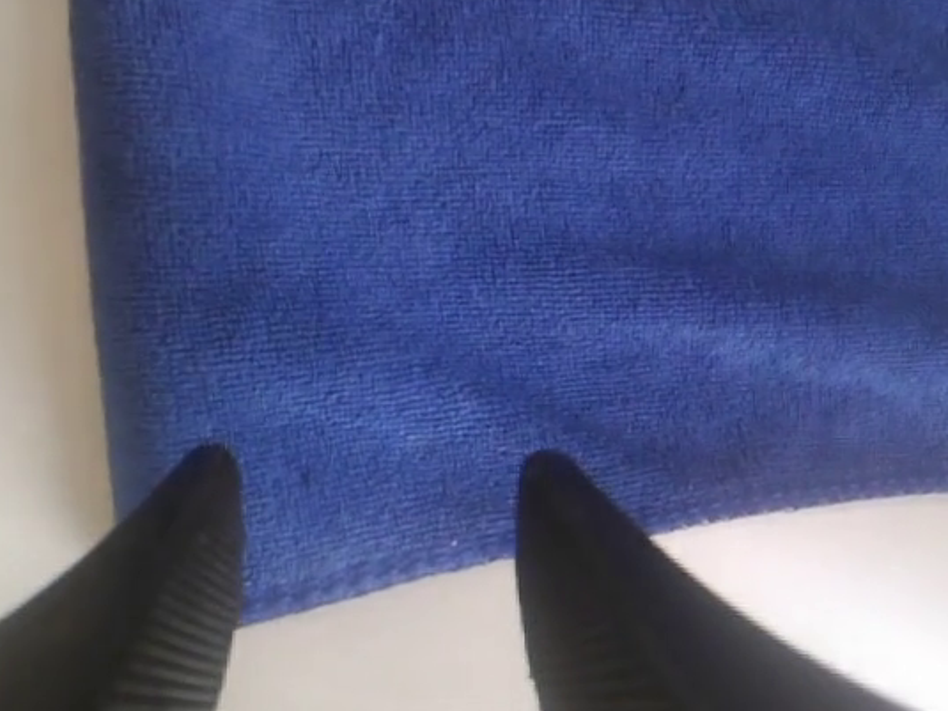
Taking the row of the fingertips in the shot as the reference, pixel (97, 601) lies below it.
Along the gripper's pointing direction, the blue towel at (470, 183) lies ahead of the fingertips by 5.6 centimetres.
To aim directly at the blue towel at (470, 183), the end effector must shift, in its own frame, up.
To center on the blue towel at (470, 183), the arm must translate right.
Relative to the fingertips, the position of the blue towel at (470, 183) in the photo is higher.
